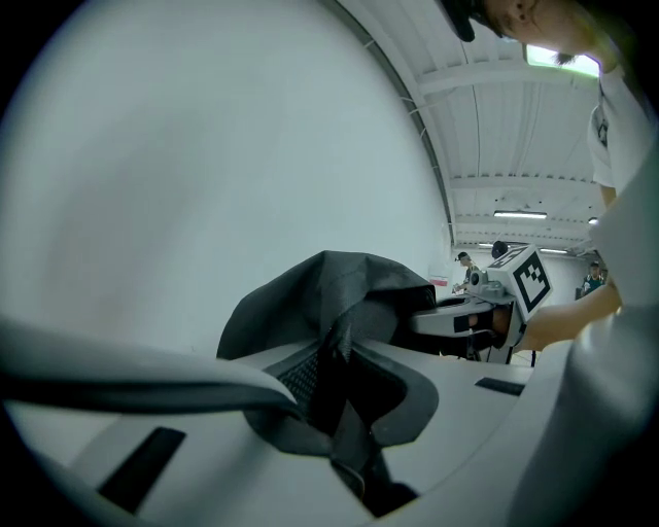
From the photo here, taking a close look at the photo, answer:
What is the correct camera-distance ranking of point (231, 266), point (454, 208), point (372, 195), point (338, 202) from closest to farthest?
1. point (231, 266)
2. point (338, 202)
3. point (372, 195)
4. point (454, 208)

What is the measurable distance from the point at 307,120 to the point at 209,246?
1.396ft

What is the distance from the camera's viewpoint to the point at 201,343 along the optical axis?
0.217 metres

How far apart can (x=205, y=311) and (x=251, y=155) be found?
318 mm

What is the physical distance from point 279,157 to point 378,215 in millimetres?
481

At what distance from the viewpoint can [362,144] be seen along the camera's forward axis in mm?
556

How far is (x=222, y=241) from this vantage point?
0.813 feet

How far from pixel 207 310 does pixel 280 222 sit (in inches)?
9.07

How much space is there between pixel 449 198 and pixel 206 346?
3.601m

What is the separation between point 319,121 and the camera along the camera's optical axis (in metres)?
0.384

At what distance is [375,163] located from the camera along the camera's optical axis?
632 mm

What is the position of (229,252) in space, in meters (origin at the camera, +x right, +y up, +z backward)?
(-0.188, 0.020, -0.258)

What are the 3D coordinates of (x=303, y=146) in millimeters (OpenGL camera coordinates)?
(-73, 313, -355)

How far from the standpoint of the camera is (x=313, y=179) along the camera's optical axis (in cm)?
39.0

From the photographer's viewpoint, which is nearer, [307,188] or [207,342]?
[207,342]

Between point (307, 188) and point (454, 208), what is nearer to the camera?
point (307, 188)

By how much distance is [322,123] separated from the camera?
1.286 ft

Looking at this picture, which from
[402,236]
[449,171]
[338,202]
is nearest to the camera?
[338,202]

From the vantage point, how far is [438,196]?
7.154 ft

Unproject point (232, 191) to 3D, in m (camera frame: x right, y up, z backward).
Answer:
(-0.186, 0.135, -0.250)

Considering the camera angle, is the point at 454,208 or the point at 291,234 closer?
the point at 291,234

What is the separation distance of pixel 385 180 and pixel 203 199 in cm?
76.5

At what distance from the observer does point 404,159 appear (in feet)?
3.061
